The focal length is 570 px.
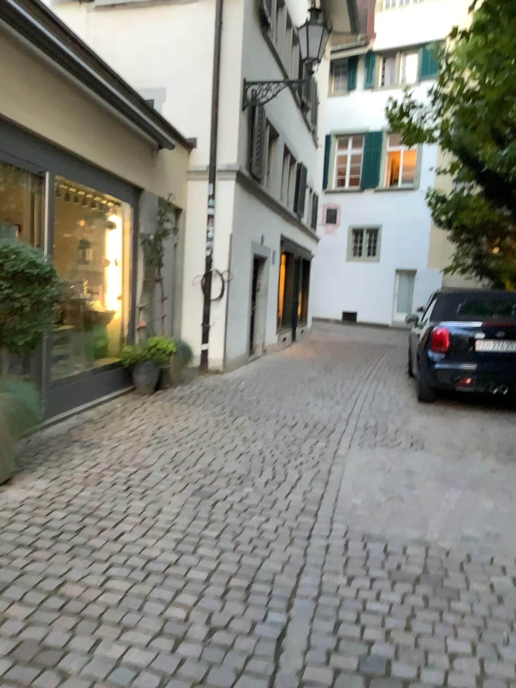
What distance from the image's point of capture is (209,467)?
394 centimetres

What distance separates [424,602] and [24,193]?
3.90 m

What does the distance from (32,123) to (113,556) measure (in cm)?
324

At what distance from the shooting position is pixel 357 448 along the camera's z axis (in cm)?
462

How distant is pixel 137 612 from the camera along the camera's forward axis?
2.20 meters

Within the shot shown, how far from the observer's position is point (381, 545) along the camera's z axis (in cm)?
292

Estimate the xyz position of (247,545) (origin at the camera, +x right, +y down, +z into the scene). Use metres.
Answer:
(-0.05, 1.03, 2.84)

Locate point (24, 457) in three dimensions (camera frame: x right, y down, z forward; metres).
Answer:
(-1.56, 0.81, 3.86)

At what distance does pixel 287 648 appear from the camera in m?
2.07

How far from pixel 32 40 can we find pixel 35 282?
72.5 inches

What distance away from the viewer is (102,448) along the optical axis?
4199mm

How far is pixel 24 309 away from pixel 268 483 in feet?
6.18

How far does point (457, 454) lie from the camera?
452 cm

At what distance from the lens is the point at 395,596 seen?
2438mm

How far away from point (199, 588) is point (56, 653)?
637 millimetres

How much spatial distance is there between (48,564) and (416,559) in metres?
1.71

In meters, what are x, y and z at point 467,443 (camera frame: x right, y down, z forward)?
(1.77, 0.90, 4.82)

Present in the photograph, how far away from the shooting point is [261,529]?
120 inches
